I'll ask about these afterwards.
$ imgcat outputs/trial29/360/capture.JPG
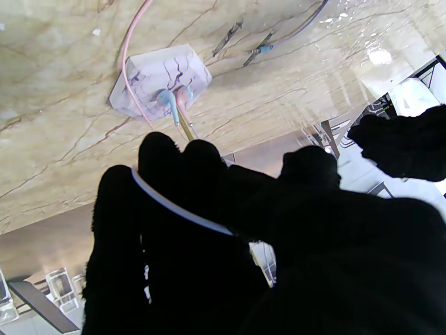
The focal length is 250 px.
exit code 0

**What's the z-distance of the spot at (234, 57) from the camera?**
I'd say 11 inches.

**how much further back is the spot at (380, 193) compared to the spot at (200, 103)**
The spot at (380, 193) sits 25 inches further back.

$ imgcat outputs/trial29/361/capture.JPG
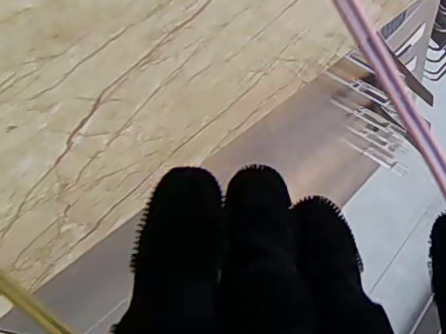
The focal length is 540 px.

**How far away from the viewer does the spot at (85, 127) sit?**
About 16 inches.

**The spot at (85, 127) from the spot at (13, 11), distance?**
Just about 5 inches.

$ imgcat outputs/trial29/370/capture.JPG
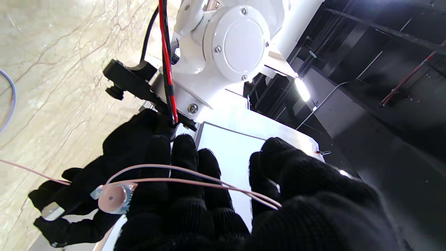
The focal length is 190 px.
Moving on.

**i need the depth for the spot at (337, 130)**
119 inches.

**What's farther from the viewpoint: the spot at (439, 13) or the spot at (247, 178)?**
The more distant is the spot at (439, 13).

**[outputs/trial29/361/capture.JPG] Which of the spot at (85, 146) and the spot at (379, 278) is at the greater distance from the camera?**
The spot at (379, 278).

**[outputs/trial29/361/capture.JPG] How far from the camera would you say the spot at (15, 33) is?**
Estimated at 12 inches.

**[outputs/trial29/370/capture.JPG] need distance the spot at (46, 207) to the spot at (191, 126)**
Approximately 6 inches.

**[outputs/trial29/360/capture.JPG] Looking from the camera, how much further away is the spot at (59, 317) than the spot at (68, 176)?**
3 inches.

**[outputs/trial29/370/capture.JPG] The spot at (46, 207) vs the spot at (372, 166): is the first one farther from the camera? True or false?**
False

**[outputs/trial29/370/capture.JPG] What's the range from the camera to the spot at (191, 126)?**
Around 9 inches.

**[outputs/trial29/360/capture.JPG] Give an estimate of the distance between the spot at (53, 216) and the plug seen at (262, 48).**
That's roughly 16 inches.

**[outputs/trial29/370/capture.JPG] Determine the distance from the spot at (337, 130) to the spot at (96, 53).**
Roughly 133 inches in a straight line.

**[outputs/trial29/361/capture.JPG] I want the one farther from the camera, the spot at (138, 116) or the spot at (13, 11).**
Looks like the spot at (138, 116).

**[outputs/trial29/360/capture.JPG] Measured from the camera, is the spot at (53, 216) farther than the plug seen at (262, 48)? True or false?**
True

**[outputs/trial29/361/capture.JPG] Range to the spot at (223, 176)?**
The depth is 25 inches.

